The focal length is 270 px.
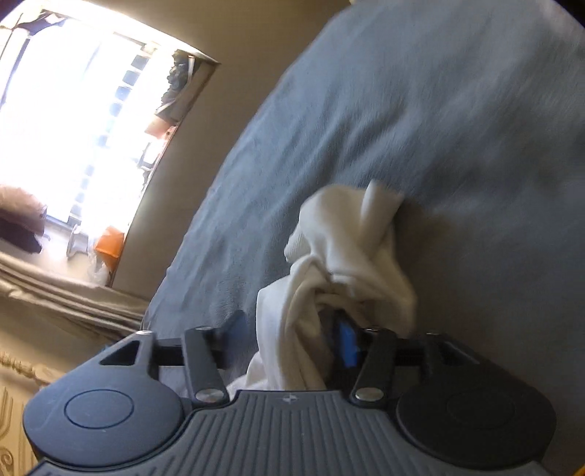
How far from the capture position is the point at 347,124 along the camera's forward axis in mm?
224

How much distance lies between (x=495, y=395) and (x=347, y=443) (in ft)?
0.14

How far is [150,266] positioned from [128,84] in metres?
1.29

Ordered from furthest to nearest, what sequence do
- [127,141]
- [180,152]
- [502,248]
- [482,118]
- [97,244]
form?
[127,141] > [97,244] > [180,152] > [482,118] > [502,248]

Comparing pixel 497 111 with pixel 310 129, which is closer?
pixel 497 111

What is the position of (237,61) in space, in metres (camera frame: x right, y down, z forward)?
(-0.236, -0.848, 0.993)

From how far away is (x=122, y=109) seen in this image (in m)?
1.47

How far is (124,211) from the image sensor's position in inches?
63.86

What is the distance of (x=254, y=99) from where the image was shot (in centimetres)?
110.7

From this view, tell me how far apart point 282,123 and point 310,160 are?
5.22 inches

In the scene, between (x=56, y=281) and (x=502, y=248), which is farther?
(x=56, y=281)

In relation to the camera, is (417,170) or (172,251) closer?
(417,170)

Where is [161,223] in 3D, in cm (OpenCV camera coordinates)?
(-68.6, -14.7, 134.4)

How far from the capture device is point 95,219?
5.989ft

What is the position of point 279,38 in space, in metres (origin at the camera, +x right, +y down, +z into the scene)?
(-0.046, -0.959, 0.960)

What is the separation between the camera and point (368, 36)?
0.26 metres

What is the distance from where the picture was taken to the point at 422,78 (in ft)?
0.55

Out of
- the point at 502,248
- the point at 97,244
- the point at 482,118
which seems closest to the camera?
the point at 502,248

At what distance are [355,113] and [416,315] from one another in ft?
0.61

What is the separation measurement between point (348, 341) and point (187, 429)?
0.236ft

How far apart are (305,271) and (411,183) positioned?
3.57 inches

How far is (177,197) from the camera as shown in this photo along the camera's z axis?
4.230 ft

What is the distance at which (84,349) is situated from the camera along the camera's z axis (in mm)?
1239
